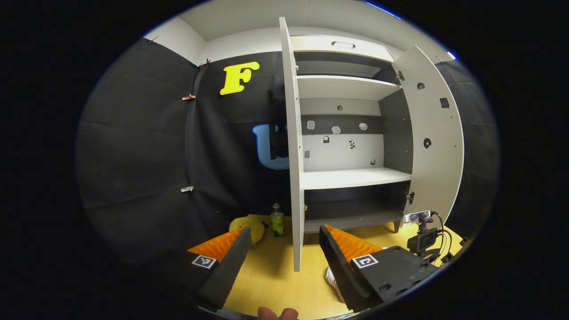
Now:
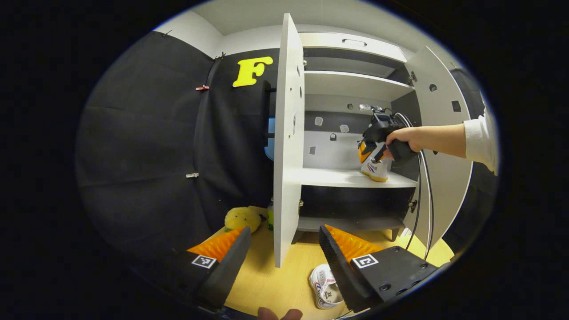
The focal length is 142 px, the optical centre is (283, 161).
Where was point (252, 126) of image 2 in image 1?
[244, 134]
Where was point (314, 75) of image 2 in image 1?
[306, 80]
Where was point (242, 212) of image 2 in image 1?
[245, 222]
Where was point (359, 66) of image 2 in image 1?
[346, 68]
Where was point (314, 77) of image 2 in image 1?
[306, 82]
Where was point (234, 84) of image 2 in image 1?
[221, 92]
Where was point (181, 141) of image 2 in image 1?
[172, 154]
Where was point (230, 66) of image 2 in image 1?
[215, 73]
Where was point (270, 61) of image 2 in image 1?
[257, 66]
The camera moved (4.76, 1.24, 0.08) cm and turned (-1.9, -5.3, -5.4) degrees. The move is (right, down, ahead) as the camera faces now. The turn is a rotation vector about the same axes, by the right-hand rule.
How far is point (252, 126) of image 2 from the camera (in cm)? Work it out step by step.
In image 1: (244, 134)
Lens distortion: too large to triangulate
Estimated depth ≈ 88.1 cm
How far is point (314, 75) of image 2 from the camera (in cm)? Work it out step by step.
In image 1: (306, 80)
Lens distortion: too large to triangulate
Estimated depth ≈ 45.3 cm
